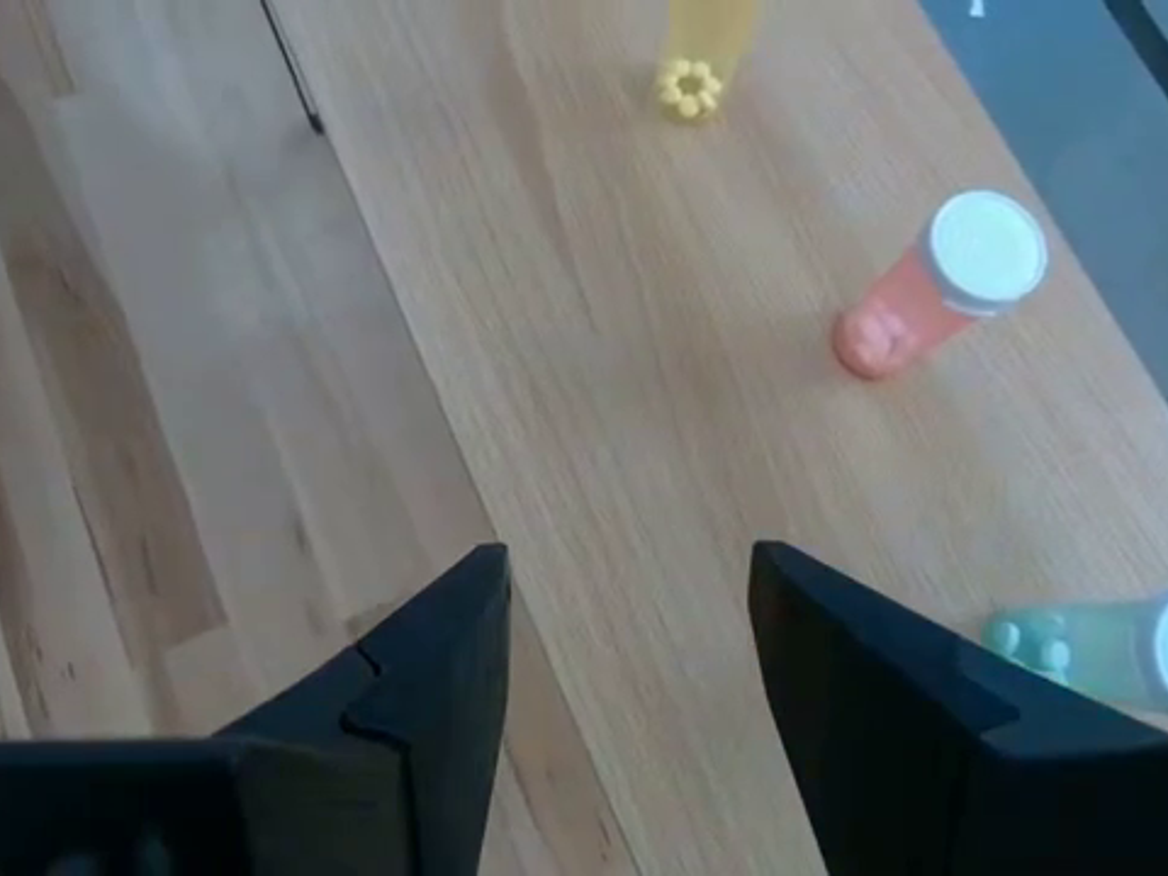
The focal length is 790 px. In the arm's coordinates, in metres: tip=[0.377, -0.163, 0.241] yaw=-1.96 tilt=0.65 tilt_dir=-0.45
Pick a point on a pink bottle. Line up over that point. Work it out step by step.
Pink bottle: pixel (972, 266)
Going straight down, the gripper lands at: (590, 621)
Error right in the picture ≈ 0.078 m
Error up in the picture ≈ 0.071 m
Picture right, in the arm's axes = (cos(yaw), sin(yaw)) = (cos(-1.96), sin(-1.96)) = (-0.379, -0.925)
Picture up, in the arm's axes = (-sin(yaw), cos(yaw)) = (0.925, -0.379)
Move = error right * picture right + error up * picture up = 0.078 * (-0.379, -0.925) + 0.071 * (0.925, -0.379) = (0.036, -0.099) m
New position = tip + move = (0.377, -0.163) + (0.036, -0.099) = (0.413, -0.262) m
Distance to move = sqrt(0.036^2 + (-0.099)^2) = 0.105 m
Lined up before the move (within 0.02 m)? 0.105 >= 0.02, so no
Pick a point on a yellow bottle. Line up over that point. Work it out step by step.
Yellow bottle: pixel (706, 40)
Going straight down, the gripper lands at: (590, 621)
Error right in the picture ≈ 0.031 m
Error up in the picture ≈ 0.156 m
Picture right, in the arm's axes = (cos(yaw), sin(yaw)) = (cos(-1.96), sin(-1.96)) = (-0.379, -0.925)
Picture up, in the arm's axes = (-sin(yaw), cos(yaw)) = (0.925, -0.379)
Move = error right * picture right + error up * picture up = 0.031 * (-0.379, -0.925) + 0.156 * (0.925, -0.379) = (0.133, -0.088) m
New position = tip + move = (0.377, -0.163) + (0.133, -0.088) = (0.510, -0.251) m
Distance to move = sqrt(0.133^2 + (-0.088)^2) = 0.159 m
Lined up before the move (within 0.02 m)? 0.159 >= 0.02, so no
